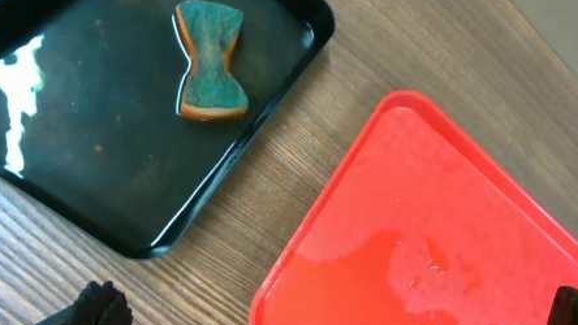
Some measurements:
(1) Is the separation between the spot at (0,56) and the camera under 50 centimeters?
Solution: yes
(2) Need depth of the spot at (302,200) from the camera. Tell me briefly.
Solution: Relative to the camera, the spot at (302,200) sits at a depth of 38.2 centimeters.
(3) I'd like to know the distance between the spot at (302,200) and the spot at (3,61). Tell me briefly.
Solution: The spot at (302,200) and the spot at (3,61) sit about 24.6 centimeters from each other.
(4) How far from the camera would you say the spot at (289,155) is? Tell me briefly.
Solution: The distance between the lens and the spot at (289,155) is 38.5 centimeters.
(5) Camera distance of the spot at (439,22)? Tell me briefly.
Solution: The distance between the lens and the spot at (439,22) is 47.4 centimeters.
(6) So how much further back is the spot at (491,128) than the spot at (3,61), then? Tell me briefly.
Solution: Relative to the spot at (3,61), the spot at (491,128) is further back by 15.2 centimeters.
(7) how far the spot at (491,128) from the spot at (439,22)
Tell me briefly.
Solution: The spot at (491,128) and the spot at (439,22) sit about 13.8 centimeters from each other.
(8) Estimate the camera's range to the spot at (178,280). Tell me briefly.
Solution: Along the camera's viewing axis, the spot at (178,280) is 33.8 centimeters out.
